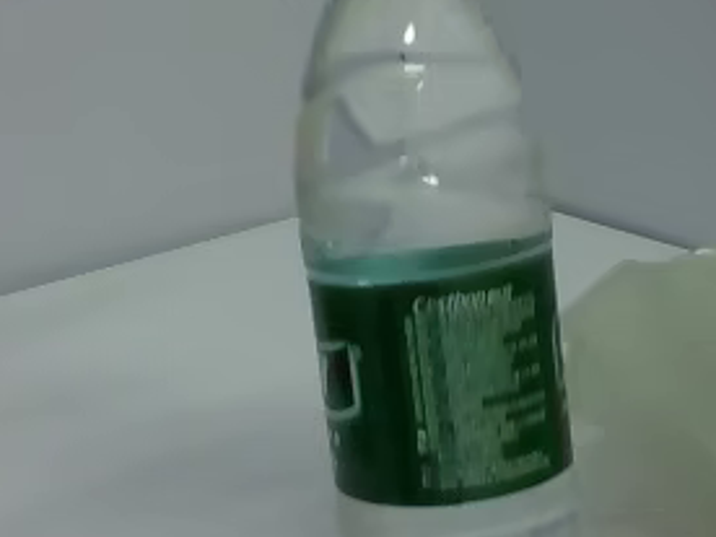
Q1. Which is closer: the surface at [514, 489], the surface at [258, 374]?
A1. surface at [514, 489]

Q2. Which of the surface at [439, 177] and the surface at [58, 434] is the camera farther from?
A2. surface at [58, 434]

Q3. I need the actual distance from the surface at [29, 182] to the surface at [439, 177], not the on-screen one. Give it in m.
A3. 0.533

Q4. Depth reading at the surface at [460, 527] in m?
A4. 0.382

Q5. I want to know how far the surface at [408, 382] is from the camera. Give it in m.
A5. 0.374

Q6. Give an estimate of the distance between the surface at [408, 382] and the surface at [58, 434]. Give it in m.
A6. 0.307

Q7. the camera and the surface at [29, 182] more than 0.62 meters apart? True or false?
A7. true

